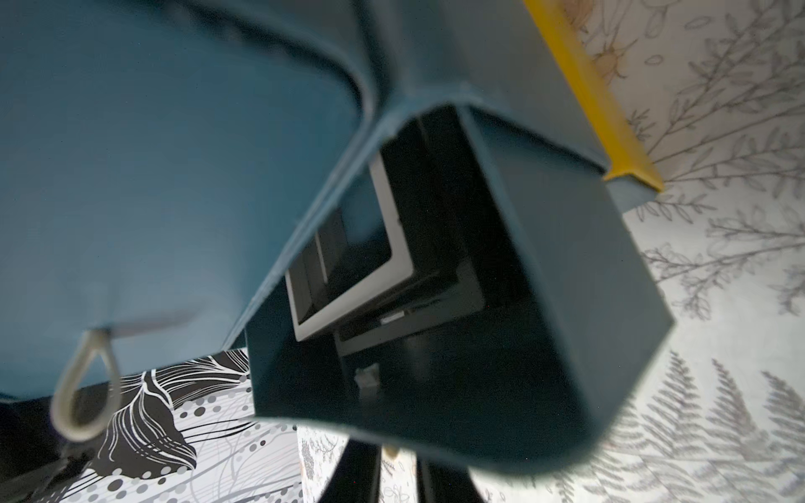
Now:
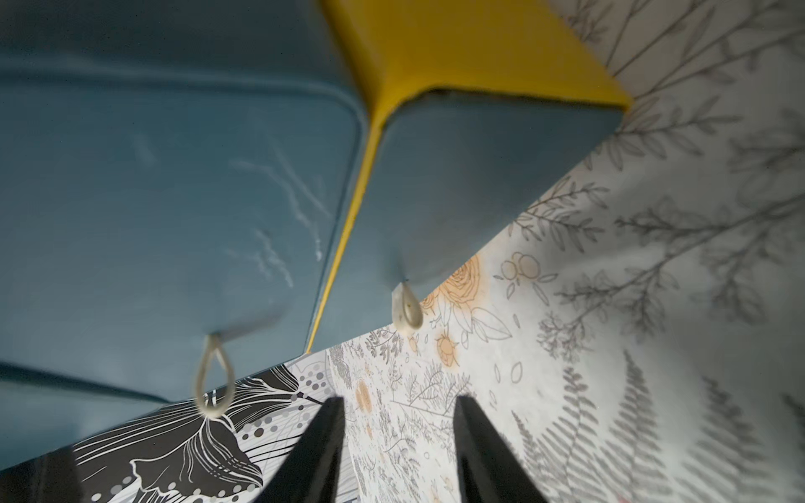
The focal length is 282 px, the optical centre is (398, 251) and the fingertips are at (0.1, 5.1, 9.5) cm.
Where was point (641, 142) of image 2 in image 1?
[658, 208]
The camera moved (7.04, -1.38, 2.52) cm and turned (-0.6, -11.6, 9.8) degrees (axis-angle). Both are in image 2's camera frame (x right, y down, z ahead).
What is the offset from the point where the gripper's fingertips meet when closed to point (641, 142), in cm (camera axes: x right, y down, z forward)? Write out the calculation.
Same point in image 1: (658, 208)
Lens distortion: small
Without the rotation = (658, 208) rotated by (0.6, 11.6, -9.8) degrees = (775, 133)
Shift in x = 775 − 641 = 134 px
Pixels from centre = 775 − 398 = 377 px
Depth = (focal length × move right − pixels from centre × move ahead) ÷ shift = (282 × 7.04 − 377 × 2.52) ÷ 134 = (1985.28 − 950.04) ÷ 134 = 1035.24 ÷ 134 = 7.7 cm
Right of the camera ≈ 6.6 cm
Down from the camera ≈ -2.8 cm
Offset = (right, down, depth) − fingertips = (6.6, -2.8, 7.7) − (0.1, 5.1, 9.5) = (6.5, -7.9, -1.8) cm
Between the fingers? no
